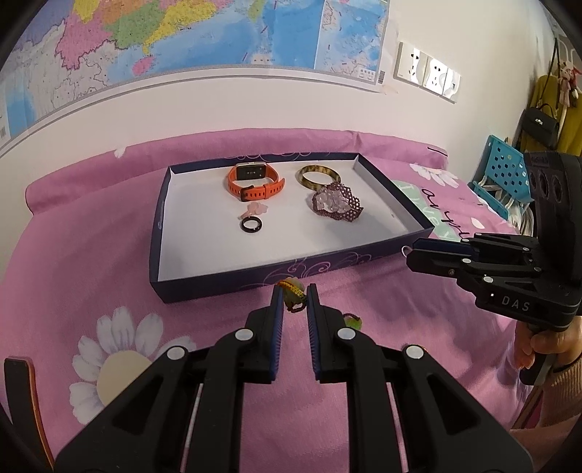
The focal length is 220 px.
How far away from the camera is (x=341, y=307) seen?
18.0 centimetres

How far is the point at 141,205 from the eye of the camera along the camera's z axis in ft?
0.758

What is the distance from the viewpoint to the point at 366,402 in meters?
0.046

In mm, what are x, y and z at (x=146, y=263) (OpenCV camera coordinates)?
(-141, 28, 181)

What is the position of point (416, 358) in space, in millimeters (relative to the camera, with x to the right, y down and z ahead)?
(43, 43, 61)

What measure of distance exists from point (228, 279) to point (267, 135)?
272mm

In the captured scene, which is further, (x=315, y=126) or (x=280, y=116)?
(x=315, y=126)

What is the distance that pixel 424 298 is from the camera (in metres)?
0.192

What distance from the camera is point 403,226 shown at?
271mm

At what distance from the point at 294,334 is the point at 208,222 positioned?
0.482 feet

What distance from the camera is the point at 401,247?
0.741 feet

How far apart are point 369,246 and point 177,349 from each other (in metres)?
0.174

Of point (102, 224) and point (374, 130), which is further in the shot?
point (374, 130)

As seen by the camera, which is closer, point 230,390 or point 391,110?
point 230,390

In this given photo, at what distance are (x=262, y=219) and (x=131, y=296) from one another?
157 millimetres

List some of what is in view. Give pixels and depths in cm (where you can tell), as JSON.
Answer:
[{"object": "pink flowered cloth", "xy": [73, 262]}, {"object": "pale green bead", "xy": [292, 289], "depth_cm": 11.6}]

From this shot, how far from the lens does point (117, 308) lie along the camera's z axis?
142mm

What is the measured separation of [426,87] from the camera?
0.361m
